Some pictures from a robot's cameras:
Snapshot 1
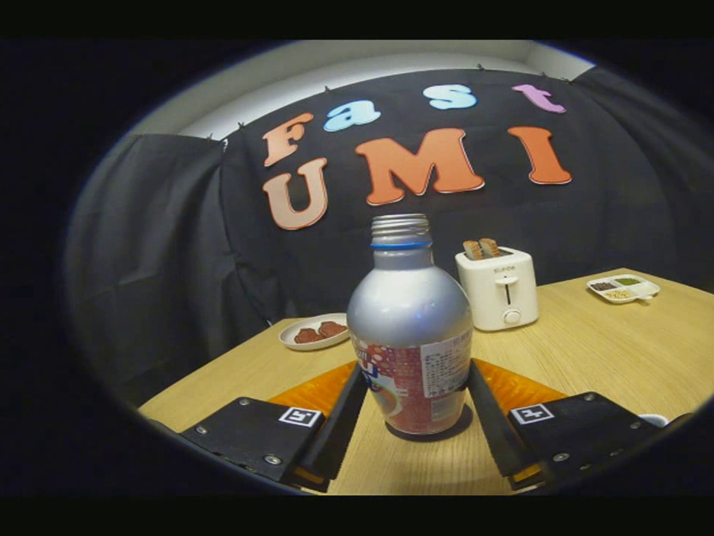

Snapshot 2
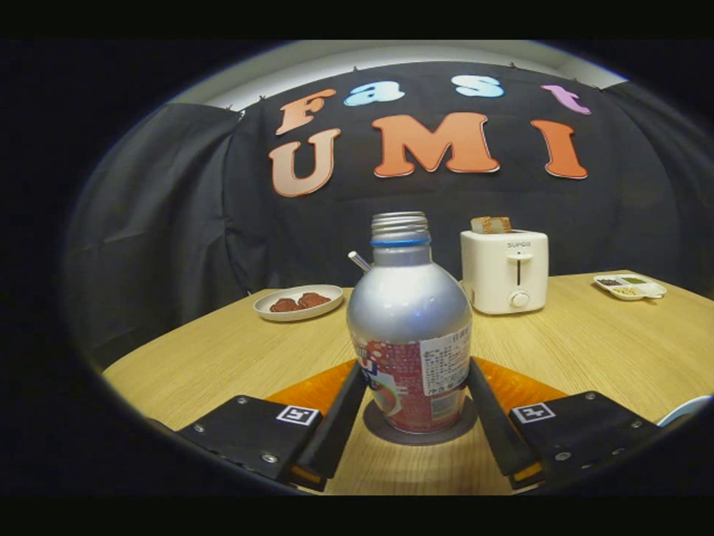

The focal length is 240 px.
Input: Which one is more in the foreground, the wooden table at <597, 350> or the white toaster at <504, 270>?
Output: the wooden table
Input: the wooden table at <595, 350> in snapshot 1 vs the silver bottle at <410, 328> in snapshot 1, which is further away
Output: the wooden table
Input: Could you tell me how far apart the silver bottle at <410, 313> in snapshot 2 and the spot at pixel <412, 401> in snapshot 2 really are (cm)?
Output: ~6.4 centimeters
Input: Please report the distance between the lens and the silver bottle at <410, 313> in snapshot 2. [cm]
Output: ~10.4 centimeters
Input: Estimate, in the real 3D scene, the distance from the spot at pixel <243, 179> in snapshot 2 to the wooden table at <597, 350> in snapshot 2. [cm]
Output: ~133.6 centimeters
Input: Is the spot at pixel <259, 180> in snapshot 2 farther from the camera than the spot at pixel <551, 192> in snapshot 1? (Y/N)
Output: Y
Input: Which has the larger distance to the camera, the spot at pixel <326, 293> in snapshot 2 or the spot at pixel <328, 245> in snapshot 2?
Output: the spot at pixel <328, 245> in snapshot 2
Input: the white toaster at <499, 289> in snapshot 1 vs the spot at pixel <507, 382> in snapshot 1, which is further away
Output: the white toaster at <499, 289> in snapshot 1
